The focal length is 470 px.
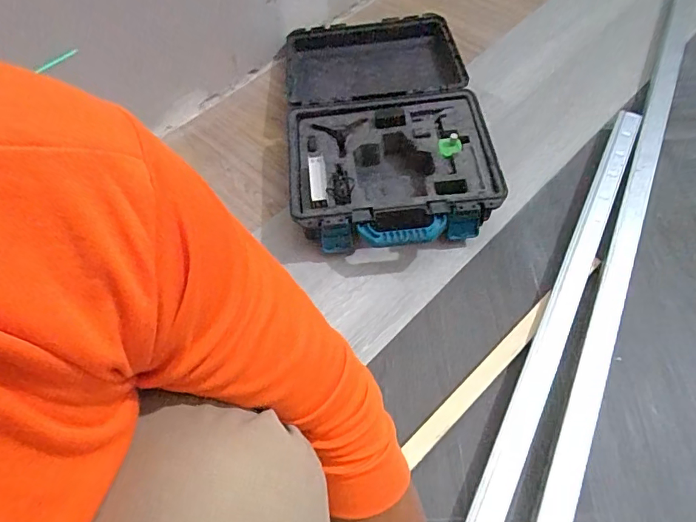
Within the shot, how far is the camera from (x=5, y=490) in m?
0.19

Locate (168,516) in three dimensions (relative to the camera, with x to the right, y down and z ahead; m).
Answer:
(-0.084, 0.119, 0.219)

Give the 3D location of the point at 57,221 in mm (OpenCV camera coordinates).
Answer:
(-107, -14, 175)

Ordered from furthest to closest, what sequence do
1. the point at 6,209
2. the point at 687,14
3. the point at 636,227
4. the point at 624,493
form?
the point at 687,14, the point at 636,227, the point at 624,493, the point at 6,209

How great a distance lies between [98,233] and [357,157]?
0.67 metres

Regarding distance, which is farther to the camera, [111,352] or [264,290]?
[264,290]

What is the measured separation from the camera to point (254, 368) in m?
0.27

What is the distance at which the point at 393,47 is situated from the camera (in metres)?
0.99

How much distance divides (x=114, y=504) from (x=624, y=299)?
68.5 cm

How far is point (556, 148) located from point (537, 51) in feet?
0.78

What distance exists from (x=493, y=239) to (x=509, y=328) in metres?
0.16

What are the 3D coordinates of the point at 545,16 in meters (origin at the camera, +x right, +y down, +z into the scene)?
(0.408, -0.503, 0.985)

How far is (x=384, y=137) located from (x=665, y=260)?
47.8 cm

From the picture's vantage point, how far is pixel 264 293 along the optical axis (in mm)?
273

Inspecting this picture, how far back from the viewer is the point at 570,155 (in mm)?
839

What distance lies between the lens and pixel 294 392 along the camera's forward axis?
29.4 cm

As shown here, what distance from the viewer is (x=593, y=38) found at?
3.304 feet

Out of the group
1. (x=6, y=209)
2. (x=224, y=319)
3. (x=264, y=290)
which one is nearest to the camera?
(x=6, y=209)

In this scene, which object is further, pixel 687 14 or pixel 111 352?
pixel 687 14

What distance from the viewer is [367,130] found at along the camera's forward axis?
2.724ft

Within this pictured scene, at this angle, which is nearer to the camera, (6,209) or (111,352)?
(6,209)

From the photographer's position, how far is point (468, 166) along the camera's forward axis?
0.76 metres

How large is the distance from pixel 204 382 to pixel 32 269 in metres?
0.11
